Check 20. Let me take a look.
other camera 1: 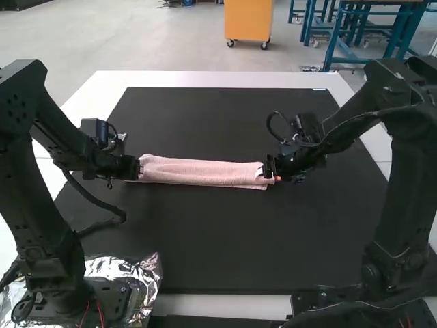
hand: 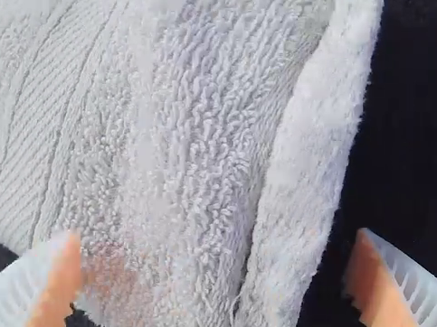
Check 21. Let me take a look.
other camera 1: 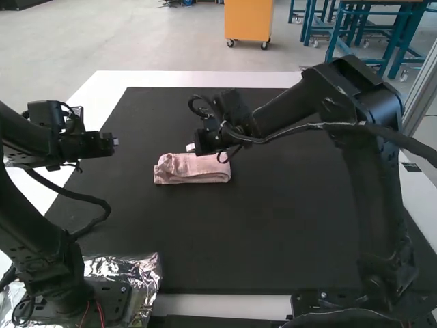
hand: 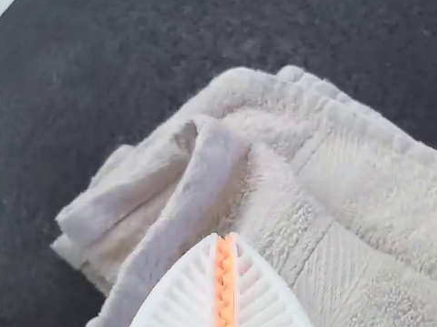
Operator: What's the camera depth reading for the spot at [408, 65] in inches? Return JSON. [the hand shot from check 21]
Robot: {"value_in": 8.8}
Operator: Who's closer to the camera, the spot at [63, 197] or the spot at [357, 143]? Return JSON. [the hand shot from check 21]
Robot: {"value": "spot at [357, 143]"}
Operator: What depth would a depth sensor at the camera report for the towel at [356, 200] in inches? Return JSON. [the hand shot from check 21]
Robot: {"value_in": 8.0}
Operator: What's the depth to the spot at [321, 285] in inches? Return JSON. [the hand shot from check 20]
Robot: {"value_in": 4.7}
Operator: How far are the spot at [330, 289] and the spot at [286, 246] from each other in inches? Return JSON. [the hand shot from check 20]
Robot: {"value_in": 1.2}
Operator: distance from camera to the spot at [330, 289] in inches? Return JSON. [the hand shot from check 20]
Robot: {"value_in": 4.7}
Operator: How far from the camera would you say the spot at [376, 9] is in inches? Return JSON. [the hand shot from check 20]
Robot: {"value_in": 3.5}
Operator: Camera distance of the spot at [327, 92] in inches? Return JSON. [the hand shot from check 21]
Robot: {"value_in": 9.1}
